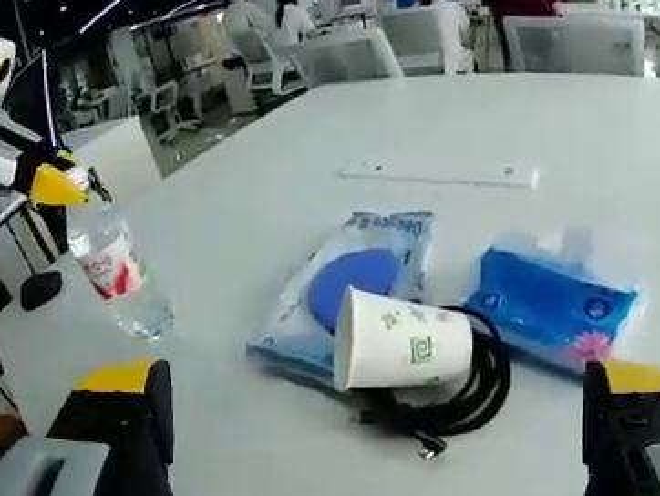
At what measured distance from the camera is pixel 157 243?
0.610m

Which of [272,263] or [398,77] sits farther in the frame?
[398,77]

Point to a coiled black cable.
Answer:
(467,387)

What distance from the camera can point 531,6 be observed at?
1.989 m

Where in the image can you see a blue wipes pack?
(343, 281)

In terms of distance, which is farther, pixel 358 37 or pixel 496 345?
pixel 358 37

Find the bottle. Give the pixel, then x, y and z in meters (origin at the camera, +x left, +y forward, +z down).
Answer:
(119,272), at (0.192, 0.314, 0.028)

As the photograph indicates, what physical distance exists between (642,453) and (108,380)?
0.141m

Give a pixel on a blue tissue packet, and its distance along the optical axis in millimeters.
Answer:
(551,298), 271 millimeters

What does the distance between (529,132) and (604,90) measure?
14.25 inches

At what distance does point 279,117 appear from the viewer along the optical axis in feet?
3.455

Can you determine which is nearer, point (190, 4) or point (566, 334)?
point (566, 334)

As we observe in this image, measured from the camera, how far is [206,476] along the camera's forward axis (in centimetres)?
27.0

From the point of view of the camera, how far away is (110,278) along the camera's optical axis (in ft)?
1.018

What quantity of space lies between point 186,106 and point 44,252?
3.906 meters

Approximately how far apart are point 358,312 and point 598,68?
1.150m

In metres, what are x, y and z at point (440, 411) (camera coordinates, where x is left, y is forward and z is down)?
(-0.077, 0.258, 0.122)

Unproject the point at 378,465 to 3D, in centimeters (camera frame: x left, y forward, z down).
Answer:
(-3.1, 25.4, 16.4)

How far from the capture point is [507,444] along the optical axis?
23.6cm

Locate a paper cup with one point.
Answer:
(402, 341)

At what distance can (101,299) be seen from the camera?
20.04 inches

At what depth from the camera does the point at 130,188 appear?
2183 mm

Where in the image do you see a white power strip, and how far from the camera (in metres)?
[440, 174], 0.566 metres
